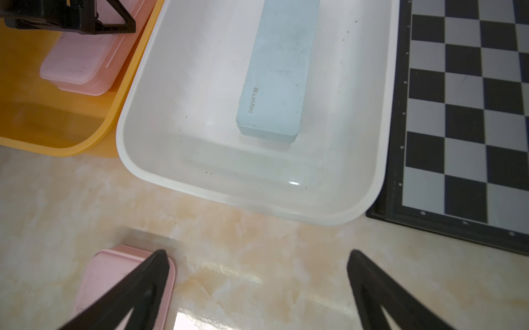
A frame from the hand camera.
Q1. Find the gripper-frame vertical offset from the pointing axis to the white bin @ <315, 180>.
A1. 34 millimeters down.

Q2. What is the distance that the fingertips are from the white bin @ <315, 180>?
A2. 147 millimeters.

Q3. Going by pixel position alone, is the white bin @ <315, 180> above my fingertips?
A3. Yes.

